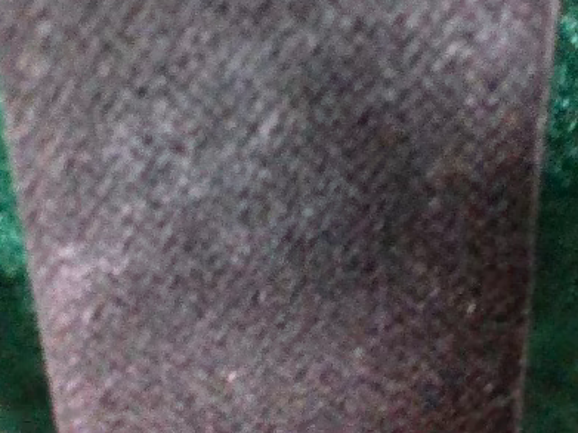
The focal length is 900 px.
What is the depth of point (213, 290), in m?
0.094
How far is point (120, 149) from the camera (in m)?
0.087
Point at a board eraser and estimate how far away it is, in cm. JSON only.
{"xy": [271, 129], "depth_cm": 8.7}
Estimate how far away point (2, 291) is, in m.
0.131
